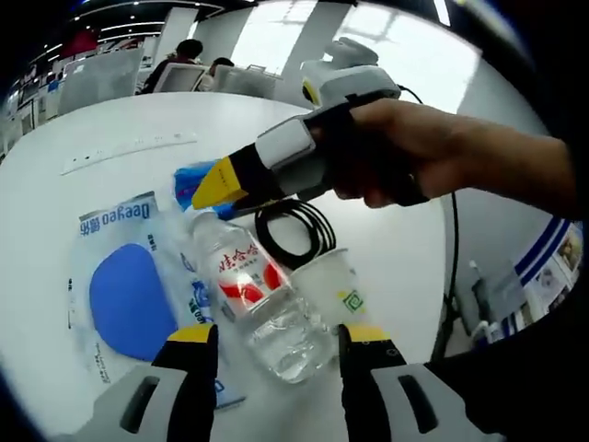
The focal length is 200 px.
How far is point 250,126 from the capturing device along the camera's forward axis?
474 millimetres

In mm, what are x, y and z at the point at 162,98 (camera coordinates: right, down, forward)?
(-482, -517, 504)

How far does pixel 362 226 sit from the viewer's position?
33.4 cm

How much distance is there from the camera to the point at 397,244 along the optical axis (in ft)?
1.140

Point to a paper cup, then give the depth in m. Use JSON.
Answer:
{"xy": [329, 286], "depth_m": 0.152}

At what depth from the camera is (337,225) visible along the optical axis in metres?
0.305

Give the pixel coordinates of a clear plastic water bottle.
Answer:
(257, 294)

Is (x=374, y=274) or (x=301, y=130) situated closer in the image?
(x=301, y=130)

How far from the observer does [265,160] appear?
0.111 metres

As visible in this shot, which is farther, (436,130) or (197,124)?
(197,124)

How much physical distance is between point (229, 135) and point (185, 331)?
0.420m

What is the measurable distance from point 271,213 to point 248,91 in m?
1.380

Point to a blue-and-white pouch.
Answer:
[123, 294]

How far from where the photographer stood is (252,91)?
1160 millimetres

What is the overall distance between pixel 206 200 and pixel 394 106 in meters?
0.148

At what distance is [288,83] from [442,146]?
3.210 meters

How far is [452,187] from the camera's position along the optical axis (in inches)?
3.75

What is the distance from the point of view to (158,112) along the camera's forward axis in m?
0.398

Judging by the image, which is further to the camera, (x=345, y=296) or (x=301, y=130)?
(x=345, y=296)

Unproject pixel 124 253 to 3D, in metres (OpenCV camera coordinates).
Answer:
(-0.157, 0.020, 0.140)
